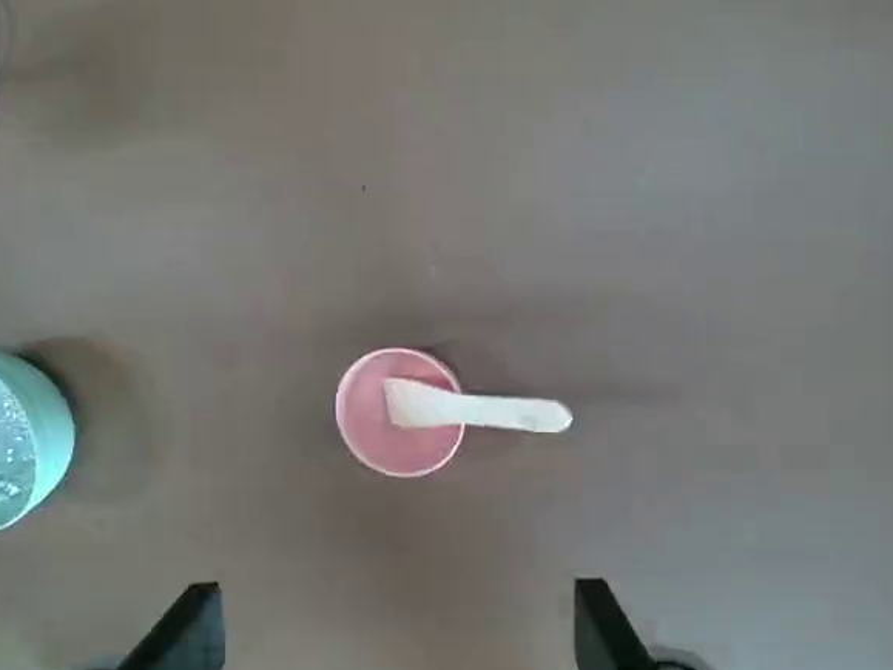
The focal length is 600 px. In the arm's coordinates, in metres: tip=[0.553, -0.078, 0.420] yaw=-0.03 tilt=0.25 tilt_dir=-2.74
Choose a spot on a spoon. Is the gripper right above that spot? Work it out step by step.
Spoon: pixel (415, 405)
Spot straight below the gripper: (530, 335)
Offset right in the picture ~ -0.106 m
Offset up in the picture ~ -0.066 m
Picture right, in the arm's axes = (cos(yaw), sin(yaw)) = (cos(-0.03), sin(-0.03)) = (1.000, -0.030)
Picture up, in the arm's axes = (-sin(yaw), cos(yaw)) = (0.030, 1.000)
Move = offset right * picture right + offset up * picture up = -0.106 * (1.000, -0.030) + (-0.066) * (0.030, 1.000) = (-0.108, -0.063) m
Goal = tip + move = (0.553, -0.078) + (-0.108, -0.063) = (0.445, -0.141) m
Length of the move = sqrt((-0.108)**2 + (-0.063)**2) = 0.125 m
Lined up (within 0.02 m)? 0.125 >= 0.02, so no
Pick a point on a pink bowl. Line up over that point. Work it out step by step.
Pink bowl: pixel (395, 451)
Spot straight below the gripper: (530, 335)
Offset right in the picture ~ -0.122 m
Offset up in the picture ~ -0.108 m
Picture right, in the arm's axes = (cos(yaw), sin(yaw)) = (cos(-0.03), sin(-0.03)) = (1.000, -0.030)
Picture up, in the arm's axes = (-sin(yaw), cos(yaw)) = (0.030, 1.000)
Move = offset right * picture right + offset up * picture up = -0.122 * (1.000, -0.030) + (-0.108) * (0.030, 1.000) = (-0.125, -0.104) m
Goal = tip + move = (0.553, -0.078) + (-0.125, -0.104) = (0.428, -0.182) m
Length of the move = sqrt((-0.125)**2 + (-0.104)**2) = 0.163 m
Lined up before the move (within 0.02 m)? 0.163 >= 0.02, so no
